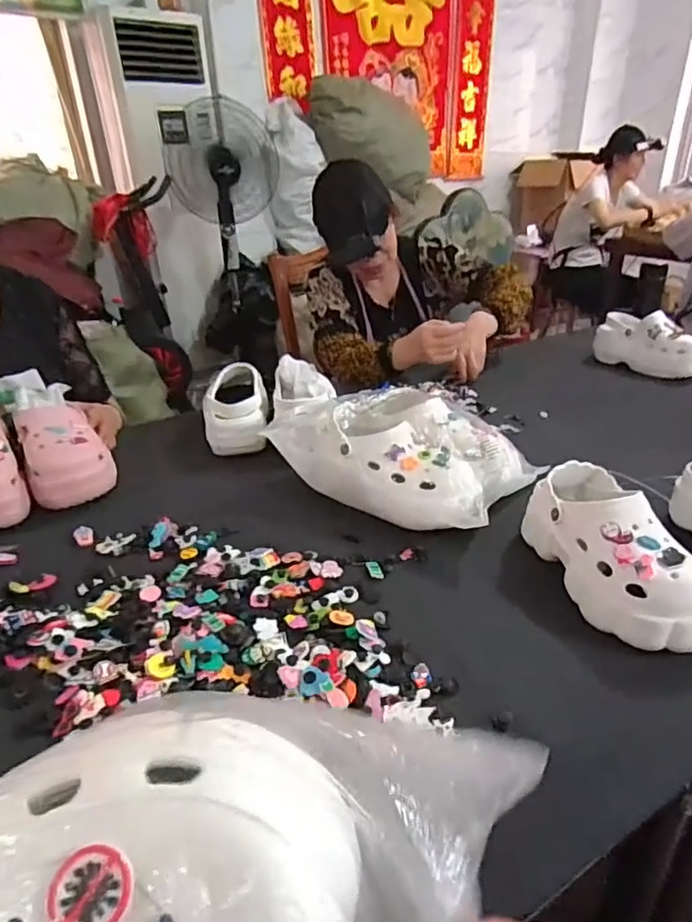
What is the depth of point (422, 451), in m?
0.81
